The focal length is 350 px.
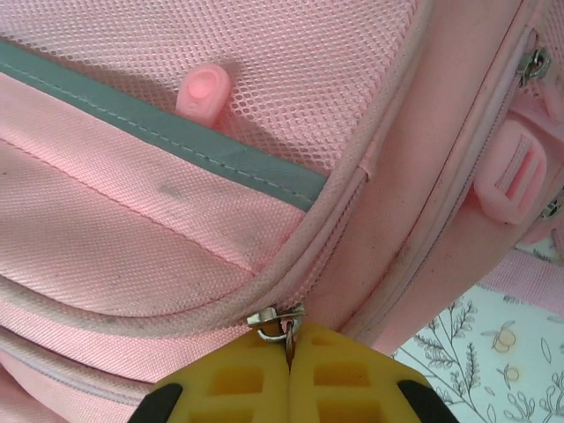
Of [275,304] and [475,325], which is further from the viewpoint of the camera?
[475,325]

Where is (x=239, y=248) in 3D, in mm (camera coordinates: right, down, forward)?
(-11, 9, 84)

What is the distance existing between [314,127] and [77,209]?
0.219 ft

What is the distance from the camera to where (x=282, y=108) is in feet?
0.292

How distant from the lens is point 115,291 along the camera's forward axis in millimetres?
83

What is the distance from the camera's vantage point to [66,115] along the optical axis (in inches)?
3.84

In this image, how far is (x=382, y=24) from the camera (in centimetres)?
9.1

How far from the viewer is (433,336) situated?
199mm

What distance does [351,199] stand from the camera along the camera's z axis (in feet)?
0.283

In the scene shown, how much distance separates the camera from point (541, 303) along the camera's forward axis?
0.194 m

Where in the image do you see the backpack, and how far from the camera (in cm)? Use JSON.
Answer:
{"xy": [133, 220], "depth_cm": 9.1}

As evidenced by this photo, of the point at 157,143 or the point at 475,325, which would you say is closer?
the point at 157,143

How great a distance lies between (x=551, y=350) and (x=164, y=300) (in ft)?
0.716

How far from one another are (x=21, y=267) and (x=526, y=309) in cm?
23.6

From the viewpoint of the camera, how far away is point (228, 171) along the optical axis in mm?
87

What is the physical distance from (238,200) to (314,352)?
0.128 ft

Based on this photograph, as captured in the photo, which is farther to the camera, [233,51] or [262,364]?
[233,51]

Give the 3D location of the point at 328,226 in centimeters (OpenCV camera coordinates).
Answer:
(1.1, 0.4, 8.4)
